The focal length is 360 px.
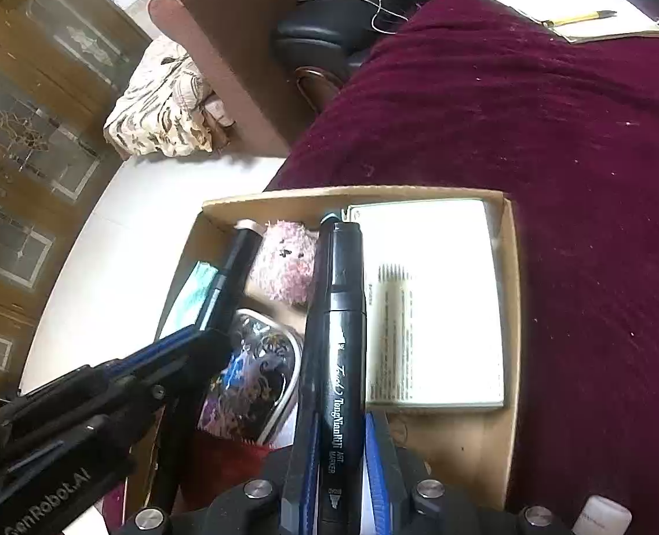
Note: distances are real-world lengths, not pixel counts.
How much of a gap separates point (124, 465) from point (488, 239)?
0.17m

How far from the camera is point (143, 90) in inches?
72.30

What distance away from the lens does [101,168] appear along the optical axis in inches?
93.99

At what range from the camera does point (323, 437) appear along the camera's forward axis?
10.7cm

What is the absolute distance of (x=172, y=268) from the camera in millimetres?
1549

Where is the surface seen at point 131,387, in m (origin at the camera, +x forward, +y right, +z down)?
(0.108, -0.071, 0.040)

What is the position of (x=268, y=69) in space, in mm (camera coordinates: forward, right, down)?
(1145, -221, -732)

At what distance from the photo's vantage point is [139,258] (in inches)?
67.76

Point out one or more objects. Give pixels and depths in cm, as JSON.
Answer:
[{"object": "dark red cloth", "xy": [633, 218], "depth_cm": 16.5}, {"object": "patterned oval tin", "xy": [250, 374], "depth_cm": 17.2}]

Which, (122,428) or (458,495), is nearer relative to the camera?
(458,495)

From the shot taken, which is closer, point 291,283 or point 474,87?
point 291,283

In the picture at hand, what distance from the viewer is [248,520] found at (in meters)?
0.06

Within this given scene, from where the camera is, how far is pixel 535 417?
14.7 centimetres

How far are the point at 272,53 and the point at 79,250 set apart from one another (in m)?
2.06

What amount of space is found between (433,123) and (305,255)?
153mm

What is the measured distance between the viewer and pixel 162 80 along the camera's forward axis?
5.837 feet

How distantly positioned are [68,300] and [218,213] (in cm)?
246.2

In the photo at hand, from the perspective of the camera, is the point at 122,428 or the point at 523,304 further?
the point at 523,304
